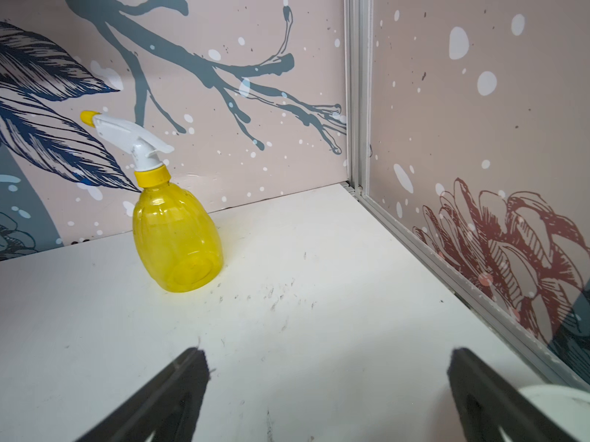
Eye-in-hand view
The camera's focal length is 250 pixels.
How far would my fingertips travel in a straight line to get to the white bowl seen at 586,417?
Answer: Distance from the fingertips to the white bowl seen at 586,417: 6.6 in.
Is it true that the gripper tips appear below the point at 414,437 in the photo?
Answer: No.
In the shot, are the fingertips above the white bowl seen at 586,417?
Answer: Yes.
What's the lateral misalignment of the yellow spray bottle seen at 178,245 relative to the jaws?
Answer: The lateral move that lines the hand up with the yellow spray bottle seen at 178,245 is 6.8 in left.
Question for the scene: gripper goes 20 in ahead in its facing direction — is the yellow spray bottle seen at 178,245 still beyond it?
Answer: No
